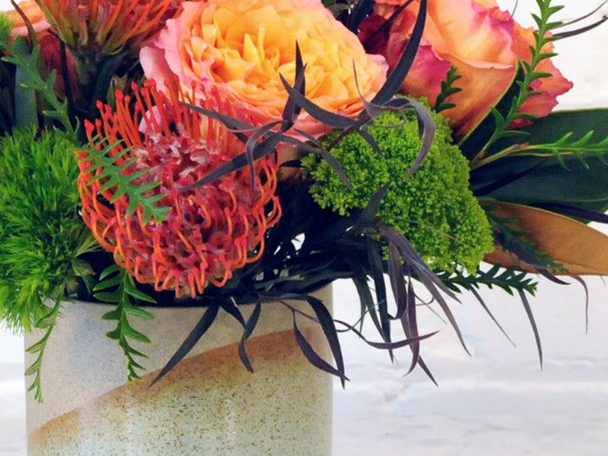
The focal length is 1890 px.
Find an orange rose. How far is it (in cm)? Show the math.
Pixel: (261, 53)
Endpoints: (146, 44), (385, 68)
Apparent span = √((385 - 146)² + (68 - 44)²) = 240 px
Real span ≈ 9.3 cm
Depth = focal length × real span / apparent span = 1890 × 9.3 / 240 = 73.2 cm
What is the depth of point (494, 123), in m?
0.80
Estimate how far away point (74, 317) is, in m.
0.82
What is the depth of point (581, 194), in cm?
82.3
